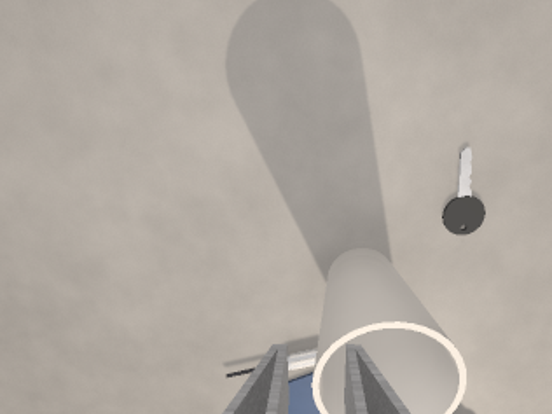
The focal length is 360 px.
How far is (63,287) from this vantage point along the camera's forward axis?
0.882 feet

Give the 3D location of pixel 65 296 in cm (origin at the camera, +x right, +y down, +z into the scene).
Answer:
(-15.1, 6.7, 27.1)

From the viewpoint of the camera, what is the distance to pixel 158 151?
0.235 metres

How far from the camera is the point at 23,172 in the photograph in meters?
0.249

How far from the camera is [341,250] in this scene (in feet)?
0.783

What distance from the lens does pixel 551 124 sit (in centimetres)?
20.5

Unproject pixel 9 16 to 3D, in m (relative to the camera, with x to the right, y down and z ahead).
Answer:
(-0.141, -0.099, 0.226)

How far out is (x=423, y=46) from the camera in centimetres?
20.4

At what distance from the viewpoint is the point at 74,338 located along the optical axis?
0.919 ft

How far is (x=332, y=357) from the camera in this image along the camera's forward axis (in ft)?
0.602
